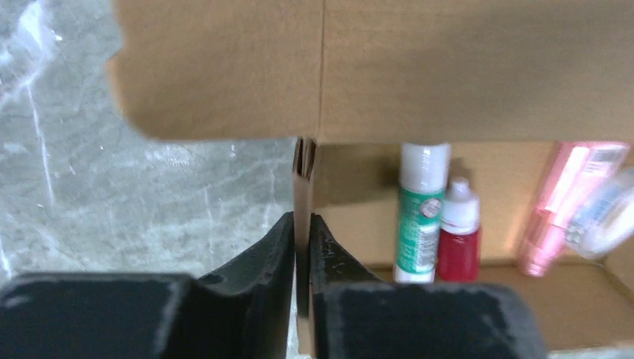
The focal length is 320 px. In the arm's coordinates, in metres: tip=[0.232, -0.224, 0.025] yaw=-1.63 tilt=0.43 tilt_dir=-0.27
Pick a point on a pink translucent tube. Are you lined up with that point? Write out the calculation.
Pink translucent tube: at (586, 162)
Where the gripper would land: (301, 204)
Gap right in the image ≈ 0.124 m
Gap up in the image ≈ 0.028 m
Image right, in the arm's axes = (cos(yaw), sin(yaw)) = (cos(-1.63), sin(-1.63)) = (-0.059, -0.998)
Image up, in the arm's axes = (-sin(yaw), cos(yaw)) = (0.998, -0.059)
Move = gap right × image right + gap up × image up = 0.124 × (-0.059, -0.998) + 0.028 × (0.998, -0.059) = (0.021, -0.125) m
Target = tip + move = (0.232, -0.224) + (0.021, -0.125) = (0.253, -0.349) m
Distance to move = √(0.021² + (-0.125)²) = 0.127 m
Lined up (within 0.02 m)? 0.127 ≥ 0.02, so no
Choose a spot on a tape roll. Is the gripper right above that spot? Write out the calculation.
Tape roll: at (599, 228)
Where the gripper would land: (301, 204)
Gap right in the image ≈ 0.139 m
Gap up in the image ≈ -0.004 m
Image right, in the arm's axes = (cos(yaw), sin(yaw)) = (cos(-1.63), sin(-1.63)) = (-0.059, -0.998)
Image up, in the arm's axes = (-sin(yaw), cos(yaw)) = (0.998, -0.059)
Move = gap right × image right + gap up × image up = 0.139 × (-0.059, -0.998) + (-0.004) × (0.998, -0.059) = (-0.012, -0.138) m
Target = tip + move = (0.232, -0.224) + (-0.012, -0.138) = (0.220, -0.362) m
Distance to move = √((-0.012)² + (-0.138)²) = 0.139 m
Lined up (within 0.02 m)? 0.139 ≥ 0.02, so no
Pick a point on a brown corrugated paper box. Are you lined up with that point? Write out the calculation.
Brown corrugated paper box: at (498, 76)
Where the gripper would land: (301, 204)
Gap right in the image ≈ 0.050 m
Gap up in the image ≈ 0.070 m
Image right, in the arm's axes = (cos(yaw), sin(yaw)) = (cos(-1.63), sin(-1.63)) = (-0.059, -0.998)
Image up, in the arm's axes = (-sin(yaw), cos(yaw)) = (0.998, -0.059)
Move = gap right × image right + gap up × image up = 0.050 × (-0.059, -0.998) + 0.070 × (0.998, -0.059) = (0.067, -0.054) m
Target = tip + move = (0.232, -0.224) + (0.067, -0.054) = (0.299, -0.278) m
Distance to move = √(0.067² + (-0.054)²) = 0.086 m
Lined up (within 0.02 m)? 0.086 ≥ 0.02, so no
